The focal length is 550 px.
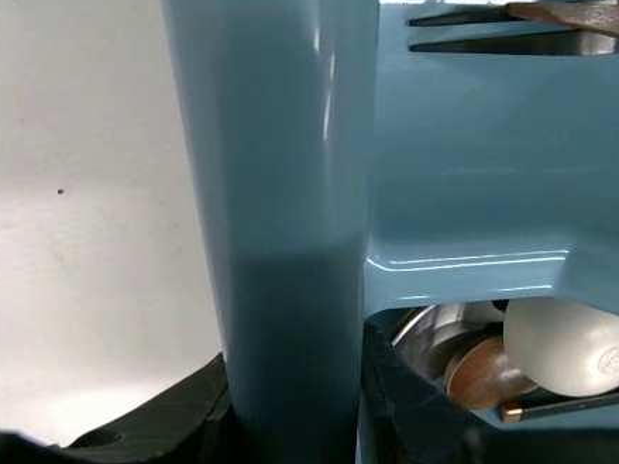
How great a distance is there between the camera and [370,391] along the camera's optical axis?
0.09 metres

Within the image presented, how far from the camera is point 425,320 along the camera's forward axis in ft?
0.60

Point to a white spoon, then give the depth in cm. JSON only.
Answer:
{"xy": [578, 344], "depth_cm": 17.1}

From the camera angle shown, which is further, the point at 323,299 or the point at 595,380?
the point at 595,380

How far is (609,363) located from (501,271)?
6.3cm

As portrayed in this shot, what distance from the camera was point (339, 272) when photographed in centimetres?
7.5

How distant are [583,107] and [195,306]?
145mm

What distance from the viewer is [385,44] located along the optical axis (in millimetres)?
146

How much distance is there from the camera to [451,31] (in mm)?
144

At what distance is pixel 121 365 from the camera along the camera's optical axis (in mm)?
221

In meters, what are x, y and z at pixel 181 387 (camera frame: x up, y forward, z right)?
(-0.027, 0.096, -0.023)

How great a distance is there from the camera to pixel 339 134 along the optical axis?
68 millimetres

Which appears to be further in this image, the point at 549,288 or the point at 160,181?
the point at 160,181

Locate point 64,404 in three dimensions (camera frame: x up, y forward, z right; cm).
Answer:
(-7.3, 23.3, -10.4)

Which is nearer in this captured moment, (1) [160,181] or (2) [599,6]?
(2) [599,6]

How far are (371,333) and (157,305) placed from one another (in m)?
0.10

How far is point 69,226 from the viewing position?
7.15 inches

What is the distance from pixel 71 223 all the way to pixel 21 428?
0.386 feet
